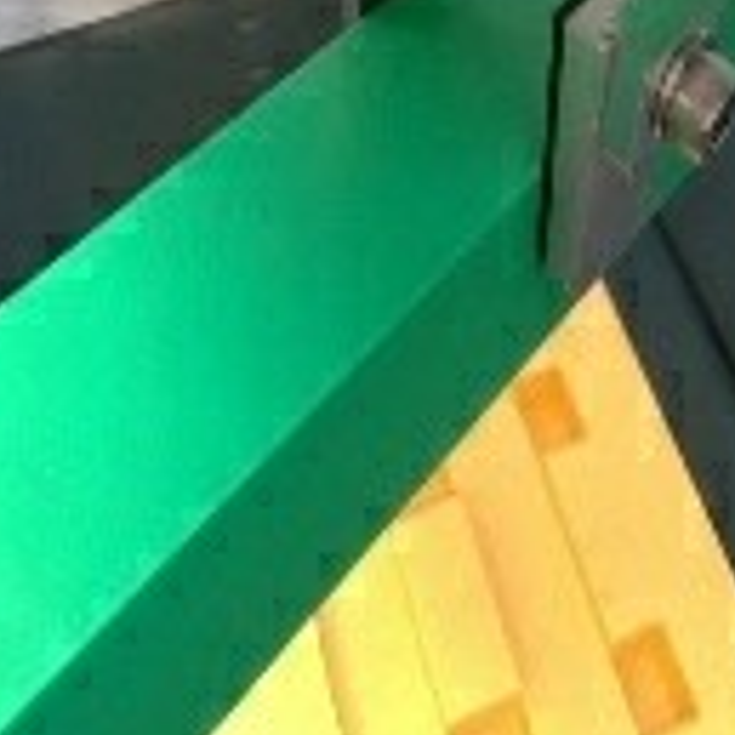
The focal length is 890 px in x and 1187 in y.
the spot at (395, 395) camera range = 5 in
camera range to the spot at (65, 652) = 4 in
the spot at (407, 464) range from camera = 6 in
camera depth of the spot at (390, 2) = 6 in
d(the spot at (65, 652), the spot at (390, 2)) = 4 in
closer: the spot at (521, 487) or the spot at (521, 356) = the spot at (521, 356)
lens-to-spot at (270, 447) distance = 4 in
the spot at (521, 487) ↔ the spot at (395, 395) distance = 11 in
